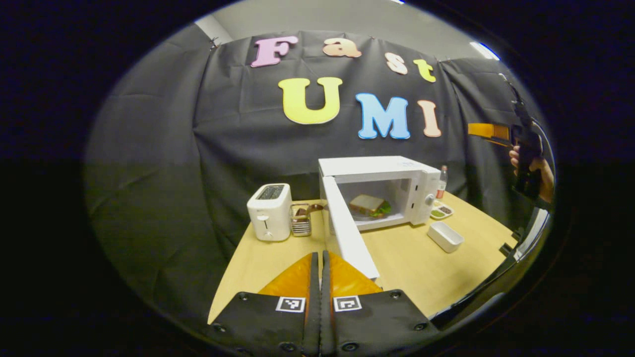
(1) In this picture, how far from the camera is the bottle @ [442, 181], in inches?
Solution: Roughly 26.1 in
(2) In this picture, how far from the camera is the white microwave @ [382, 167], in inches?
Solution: Roughly 20.9 in
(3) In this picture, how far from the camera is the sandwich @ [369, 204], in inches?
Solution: Roughly 25.8 in
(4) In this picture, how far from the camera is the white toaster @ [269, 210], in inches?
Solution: Roughly 19.6 in
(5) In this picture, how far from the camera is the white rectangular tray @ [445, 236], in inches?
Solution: Roughly 15.8 in
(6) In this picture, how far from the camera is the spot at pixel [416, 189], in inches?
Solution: Roughly 20.6 in
